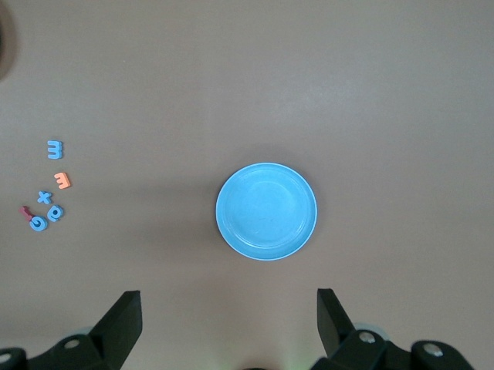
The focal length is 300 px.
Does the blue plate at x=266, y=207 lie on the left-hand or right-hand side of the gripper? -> right
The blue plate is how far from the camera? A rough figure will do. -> The depth is 60 cm.
